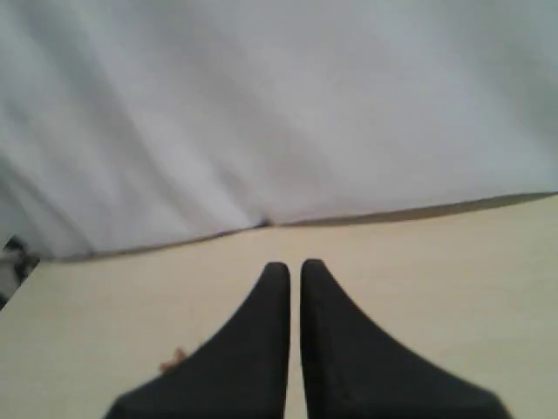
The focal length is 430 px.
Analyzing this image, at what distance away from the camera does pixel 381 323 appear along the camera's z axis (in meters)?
0.485

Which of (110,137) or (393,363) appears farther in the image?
(110,137)

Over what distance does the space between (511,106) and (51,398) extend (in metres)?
0.650

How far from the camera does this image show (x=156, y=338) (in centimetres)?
57.1

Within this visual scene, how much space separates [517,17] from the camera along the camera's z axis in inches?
16.60

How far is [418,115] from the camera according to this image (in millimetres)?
505

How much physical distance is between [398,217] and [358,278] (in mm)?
126

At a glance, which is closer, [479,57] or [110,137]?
[479,57]

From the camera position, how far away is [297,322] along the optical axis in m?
0.530

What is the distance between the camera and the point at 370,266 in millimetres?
561

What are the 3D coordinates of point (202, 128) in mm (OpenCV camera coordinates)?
(-100, -84, 570)

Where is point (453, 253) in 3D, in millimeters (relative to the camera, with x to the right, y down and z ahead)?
(218, 76, 535)

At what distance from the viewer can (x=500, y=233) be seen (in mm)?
537

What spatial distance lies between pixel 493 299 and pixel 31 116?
0.621 meters

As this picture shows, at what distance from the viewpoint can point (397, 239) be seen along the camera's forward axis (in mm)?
587

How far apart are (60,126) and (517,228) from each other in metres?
0.614

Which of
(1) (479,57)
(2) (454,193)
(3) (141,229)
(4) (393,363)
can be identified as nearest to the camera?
(4) (393,363)

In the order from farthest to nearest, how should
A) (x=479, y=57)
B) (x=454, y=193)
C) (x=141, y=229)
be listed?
(x=141, y=229), (x=454, y=193), (x=479, y=57)

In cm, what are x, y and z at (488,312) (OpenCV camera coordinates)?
(22.1, 12.7, 45.5)

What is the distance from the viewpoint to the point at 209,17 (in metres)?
0.469

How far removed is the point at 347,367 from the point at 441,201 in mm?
554

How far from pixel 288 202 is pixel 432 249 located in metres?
0.208

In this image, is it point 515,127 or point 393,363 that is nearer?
point 393,363
